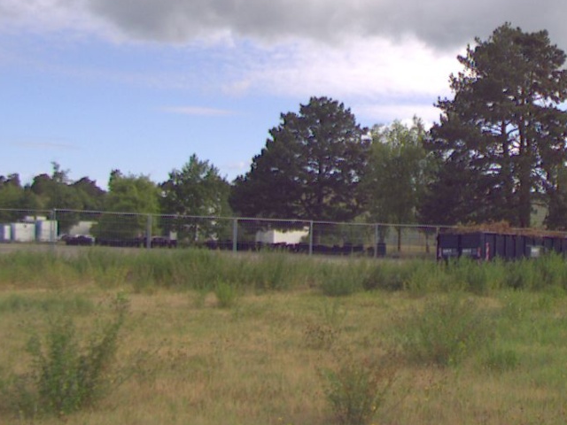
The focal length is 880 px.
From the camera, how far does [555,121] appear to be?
224ft

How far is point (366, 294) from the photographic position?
17.6m

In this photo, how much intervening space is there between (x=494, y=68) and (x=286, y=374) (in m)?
64.3

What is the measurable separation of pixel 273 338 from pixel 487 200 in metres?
58.8

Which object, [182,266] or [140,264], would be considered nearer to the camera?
[182,266]

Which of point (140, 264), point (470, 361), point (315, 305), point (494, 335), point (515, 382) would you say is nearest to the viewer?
point (515, 382)

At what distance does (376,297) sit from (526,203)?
50837mm

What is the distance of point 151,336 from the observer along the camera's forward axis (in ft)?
38.7

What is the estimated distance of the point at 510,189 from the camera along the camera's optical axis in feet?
209

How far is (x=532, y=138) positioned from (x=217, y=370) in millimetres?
61199

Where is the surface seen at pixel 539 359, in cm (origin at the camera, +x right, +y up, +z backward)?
(303, -166, -1005)

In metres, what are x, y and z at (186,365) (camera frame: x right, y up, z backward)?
(-1.01, -1.57, -9.46)

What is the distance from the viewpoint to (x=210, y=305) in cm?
1623

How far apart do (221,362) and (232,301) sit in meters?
6.60

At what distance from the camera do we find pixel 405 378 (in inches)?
331

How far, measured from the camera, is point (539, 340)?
36.2 feet

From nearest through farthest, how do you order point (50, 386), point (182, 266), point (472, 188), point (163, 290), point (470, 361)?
point (50, 386)
point (470, 361)
point (163, 290)
point (182, 266)
point (472, 188)

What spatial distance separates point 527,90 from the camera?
70.3 meters

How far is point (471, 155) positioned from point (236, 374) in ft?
205

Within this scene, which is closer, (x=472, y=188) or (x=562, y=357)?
(x=562, y=357)

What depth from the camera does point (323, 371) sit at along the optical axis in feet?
29.4

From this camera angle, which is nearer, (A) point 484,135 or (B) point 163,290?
(B) point 163,290

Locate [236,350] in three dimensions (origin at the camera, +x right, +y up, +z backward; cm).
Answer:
(-53, -159, -1058)
